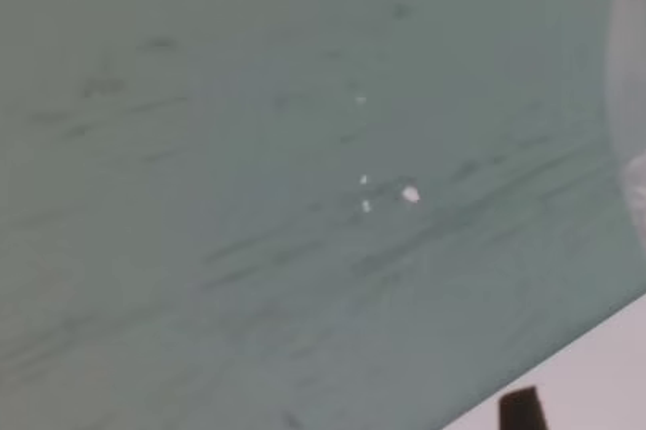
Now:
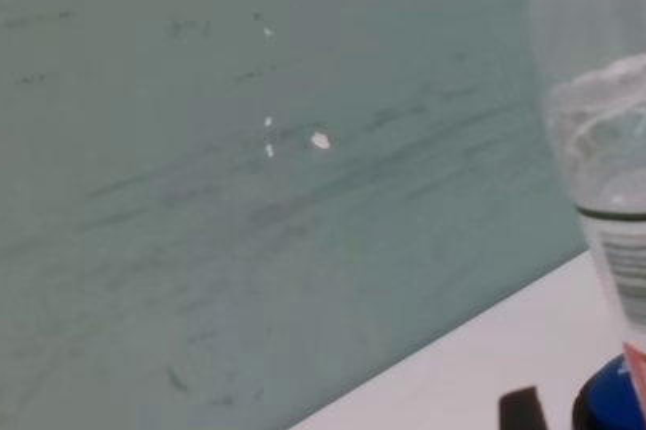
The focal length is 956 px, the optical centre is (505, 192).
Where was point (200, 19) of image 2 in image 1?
[301, 93]
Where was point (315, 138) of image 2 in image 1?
[406, 192]
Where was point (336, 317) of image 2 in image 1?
[431, 356]
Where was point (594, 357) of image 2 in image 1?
out of view
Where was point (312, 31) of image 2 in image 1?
[399, 95]
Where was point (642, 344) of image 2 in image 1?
out of view
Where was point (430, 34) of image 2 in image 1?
[506, 89]
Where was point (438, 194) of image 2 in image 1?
[519, 237]
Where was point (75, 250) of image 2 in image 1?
[201, 306]
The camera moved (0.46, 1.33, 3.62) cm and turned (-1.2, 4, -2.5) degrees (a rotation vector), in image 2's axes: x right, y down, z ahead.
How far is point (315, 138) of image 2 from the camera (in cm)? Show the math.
In image 1: (406, 192)
Lens distortion: small
Corrected for the turn = (406, 192) rotated by (1.2, -4, 2.5) degrees = (338, 166)
Parallax in y = 166 - 138 = 28 px
Pixels from centre = 166 - 192 = -26 px
Depth = (focal length · move down - pixels from centre · move ahead) / parallax = (956 · 1.33 - (-26) · 3.62) / 28 = (1271.48 - (-94.12)) / 28 = 1365.6 / 28 = 48.8 cm
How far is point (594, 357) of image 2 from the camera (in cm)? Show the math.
In image 1: out of view, so can't triangulate
Depth ≈ 44.7 cm
